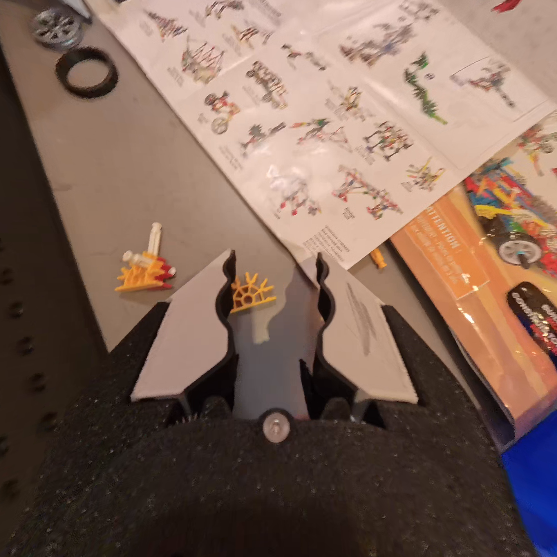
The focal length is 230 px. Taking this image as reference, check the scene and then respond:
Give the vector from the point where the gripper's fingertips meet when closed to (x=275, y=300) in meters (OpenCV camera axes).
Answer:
(-0.002, 0.031, 0.012)

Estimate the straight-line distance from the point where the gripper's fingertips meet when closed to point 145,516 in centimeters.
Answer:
12.8

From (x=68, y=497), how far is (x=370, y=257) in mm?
181

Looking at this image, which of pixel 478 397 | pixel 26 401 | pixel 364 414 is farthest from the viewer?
pixel 478 397

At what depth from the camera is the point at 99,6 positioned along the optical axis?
206 mm

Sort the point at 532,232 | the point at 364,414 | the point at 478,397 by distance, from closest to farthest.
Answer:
1. the point at 364,414
2. the point at 478,397
3. the point at 532,232

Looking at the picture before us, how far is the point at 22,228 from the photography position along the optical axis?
14.4 centimetres

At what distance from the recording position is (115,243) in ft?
0.545

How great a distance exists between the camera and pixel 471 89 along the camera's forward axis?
19.7 centimetres

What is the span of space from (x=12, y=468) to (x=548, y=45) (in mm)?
463

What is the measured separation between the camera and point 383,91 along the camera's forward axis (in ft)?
0.639

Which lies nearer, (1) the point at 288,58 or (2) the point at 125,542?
(2) the point at 125,542

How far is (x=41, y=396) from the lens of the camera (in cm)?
12.4

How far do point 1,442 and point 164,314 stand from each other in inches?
4.88

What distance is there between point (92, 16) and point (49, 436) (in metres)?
0.325

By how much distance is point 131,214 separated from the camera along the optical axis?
0.562 feet

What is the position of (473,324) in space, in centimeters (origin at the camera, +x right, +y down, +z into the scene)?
(12.9, 3.0, 15.5)

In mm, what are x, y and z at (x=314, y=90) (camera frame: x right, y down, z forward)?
(29, -156, 194)

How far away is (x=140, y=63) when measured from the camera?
0.196 metres

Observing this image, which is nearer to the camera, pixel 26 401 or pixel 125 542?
pixel 125 542

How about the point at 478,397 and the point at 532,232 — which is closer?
the point at 478,397

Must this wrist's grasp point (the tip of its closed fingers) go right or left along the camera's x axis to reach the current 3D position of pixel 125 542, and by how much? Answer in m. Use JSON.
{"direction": "left", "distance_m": 0.025}

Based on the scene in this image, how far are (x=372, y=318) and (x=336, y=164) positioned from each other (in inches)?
5.36

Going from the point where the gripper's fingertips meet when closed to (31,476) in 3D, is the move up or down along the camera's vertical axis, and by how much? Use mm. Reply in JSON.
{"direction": "down", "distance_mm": 113}

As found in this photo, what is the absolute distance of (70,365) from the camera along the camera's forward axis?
0.131 meters

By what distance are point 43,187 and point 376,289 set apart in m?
0.248

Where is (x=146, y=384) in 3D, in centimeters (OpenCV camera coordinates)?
(-3.6, 2.9, 6.4)
